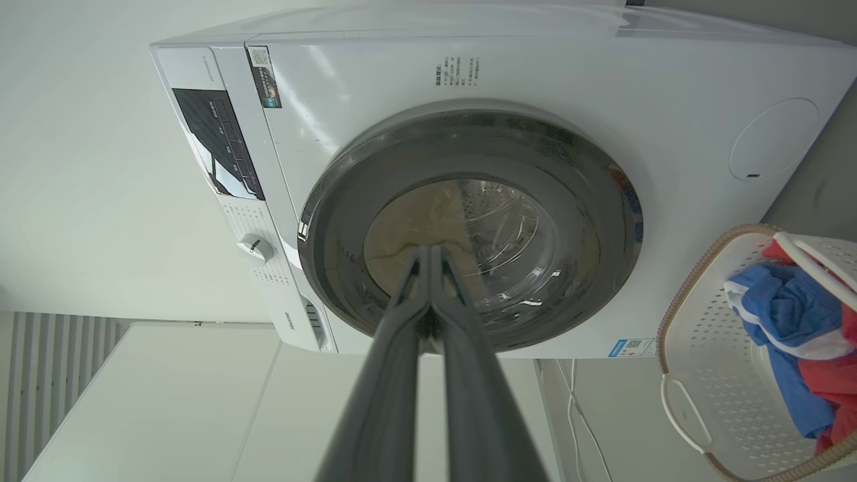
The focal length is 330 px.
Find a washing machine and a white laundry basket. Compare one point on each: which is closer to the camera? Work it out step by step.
Washing machine: at (552, 138), depth ≈ 34.6 cm
White laundry basket: at (715, 365), depth ≈ 50.9 cm
Depths: 34.6 < 50.9
Closer to the camera: washing machine
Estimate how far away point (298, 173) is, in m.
0.440
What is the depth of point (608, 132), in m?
0.392
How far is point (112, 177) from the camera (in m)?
1.117
